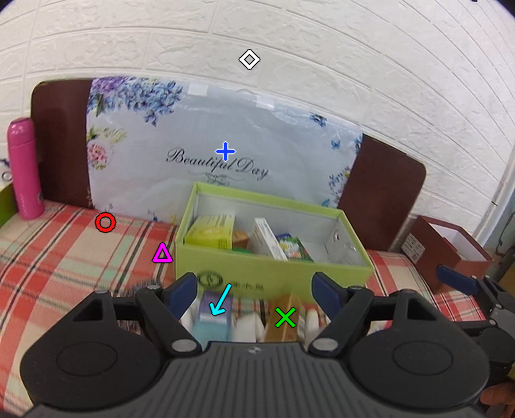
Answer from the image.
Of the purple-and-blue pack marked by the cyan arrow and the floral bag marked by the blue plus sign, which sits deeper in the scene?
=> the floral bag
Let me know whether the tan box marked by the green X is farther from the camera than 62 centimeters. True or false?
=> false
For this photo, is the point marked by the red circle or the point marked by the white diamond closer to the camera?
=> the point marked by the white diamond
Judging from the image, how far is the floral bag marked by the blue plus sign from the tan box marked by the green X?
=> approx. 26.6 centimeters
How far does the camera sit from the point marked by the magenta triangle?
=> approx. 36.2 centimeters
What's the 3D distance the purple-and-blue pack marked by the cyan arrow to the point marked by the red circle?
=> approx. 27.7 centimeters
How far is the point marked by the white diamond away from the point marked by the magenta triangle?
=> approx. 34.1 centimeters
